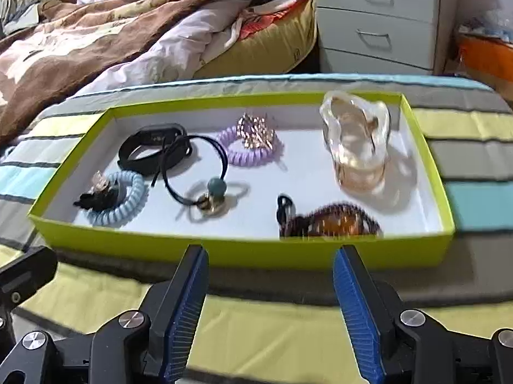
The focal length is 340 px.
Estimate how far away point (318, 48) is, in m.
1.052
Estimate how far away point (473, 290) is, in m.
0.158
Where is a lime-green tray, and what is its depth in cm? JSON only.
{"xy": [425, 248], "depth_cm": 16.2}
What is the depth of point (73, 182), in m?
0.248
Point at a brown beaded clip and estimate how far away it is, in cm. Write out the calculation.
Location: (340, 218)
Endpoints: (276, 215), (368, 215)
Apparent span = 368 - 276 = 92 px
Real span ~ 5.6 cm
Distance from the camera = focal length * real span / apparent span = 340 * 5.6 / 92 = 20.7 cm
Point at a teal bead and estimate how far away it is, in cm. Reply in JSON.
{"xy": [217, 185], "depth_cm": 22.4}
